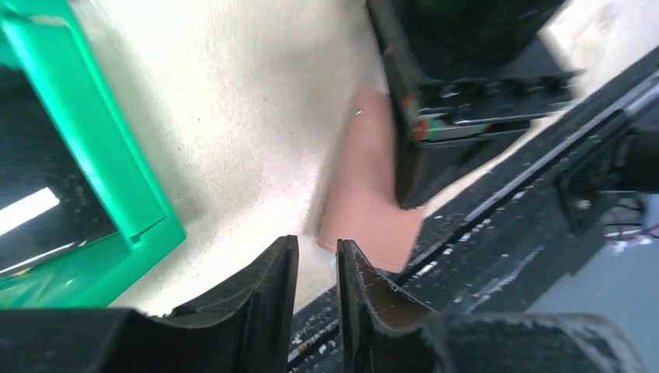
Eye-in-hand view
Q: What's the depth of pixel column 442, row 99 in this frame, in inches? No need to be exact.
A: Approximately 5 inches.
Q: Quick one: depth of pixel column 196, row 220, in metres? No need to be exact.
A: Looks like 0.20 metres.
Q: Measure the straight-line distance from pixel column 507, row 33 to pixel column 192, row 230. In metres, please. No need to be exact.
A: roughly 0.19 metres
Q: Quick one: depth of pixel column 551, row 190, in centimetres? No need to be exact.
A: Approximately 32 centimetres.
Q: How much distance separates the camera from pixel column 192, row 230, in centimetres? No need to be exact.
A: Looks like 20 centimetres.
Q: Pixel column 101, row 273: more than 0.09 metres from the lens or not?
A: Yes.
